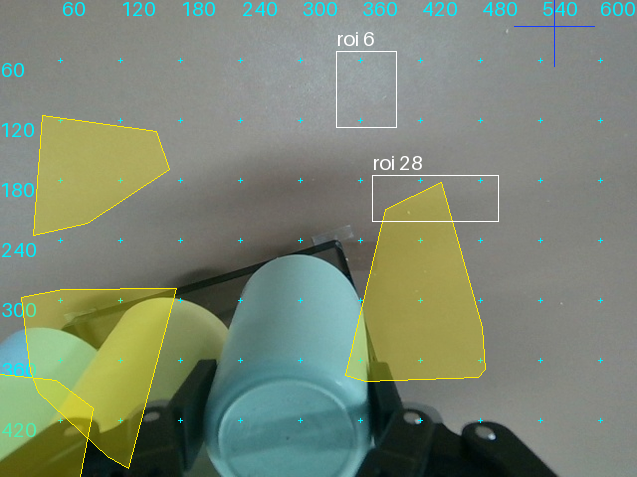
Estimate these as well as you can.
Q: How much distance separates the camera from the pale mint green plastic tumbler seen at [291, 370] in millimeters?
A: 120 mm
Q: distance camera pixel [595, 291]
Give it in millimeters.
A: 308 mm
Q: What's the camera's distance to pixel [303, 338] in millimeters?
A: 135 mm
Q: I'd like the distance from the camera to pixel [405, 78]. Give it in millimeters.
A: 258 mm
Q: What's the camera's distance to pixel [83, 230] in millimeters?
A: 283 mm
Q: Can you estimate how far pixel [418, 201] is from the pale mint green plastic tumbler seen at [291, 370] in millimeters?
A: 194 mm
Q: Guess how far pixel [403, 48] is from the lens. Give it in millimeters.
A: 253 mm
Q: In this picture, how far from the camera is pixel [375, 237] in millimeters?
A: 290 mm
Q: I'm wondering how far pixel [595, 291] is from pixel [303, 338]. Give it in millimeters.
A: 287 mm
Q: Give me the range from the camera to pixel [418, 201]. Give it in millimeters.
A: 283 mm
